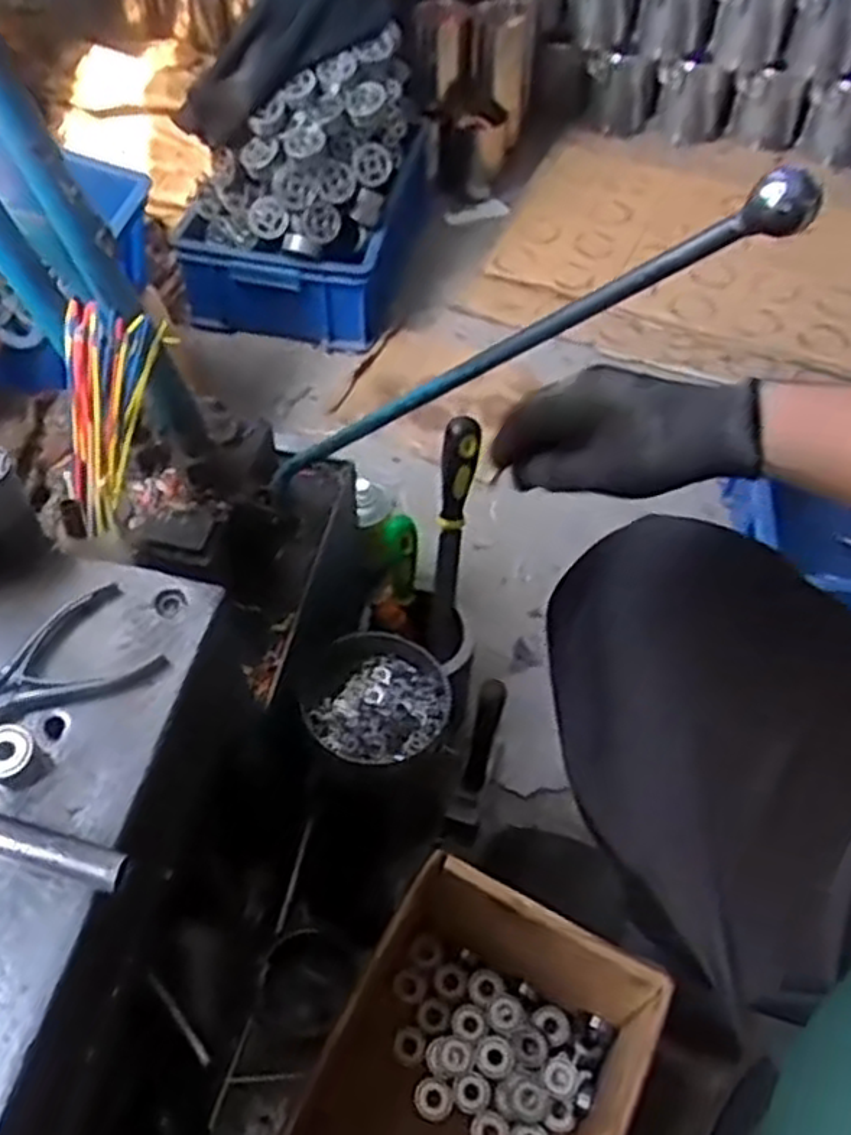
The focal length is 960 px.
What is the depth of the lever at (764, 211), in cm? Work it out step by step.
Endpoints: (280, 467), (824, 193)
Real size ~ 36.1 cm
Apparent size = sqrt((824 - 280)**2 + (467 - 193)**2) = 609 px
Depth = focal length * real size / apparent size = 960 * 36.1 / 609 = 56.9 cm
